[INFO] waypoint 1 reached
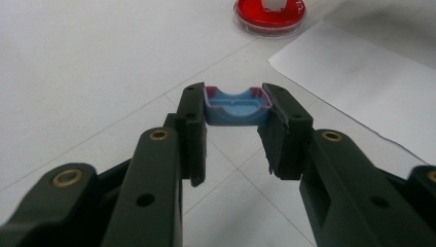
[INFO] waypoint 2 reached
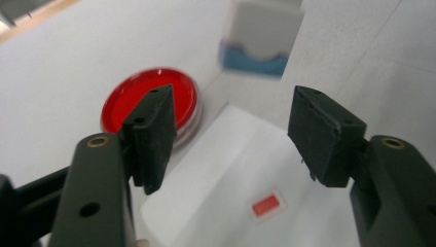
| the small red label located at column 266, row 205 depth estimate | 13.1 cm |
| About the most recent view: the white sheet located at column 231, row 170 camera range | 14.7 cm |
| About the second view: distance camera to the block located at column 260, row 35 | 9.9 cm |
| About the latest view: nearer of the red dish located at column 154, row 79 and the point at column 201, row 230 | The point at column 201, row 230 |
